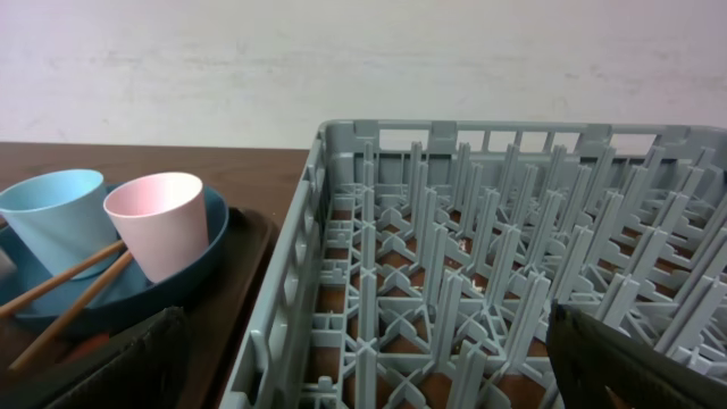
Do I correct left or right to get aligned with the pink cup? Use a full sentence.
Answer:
With respect to the fingers, the pink cup is located on the left.
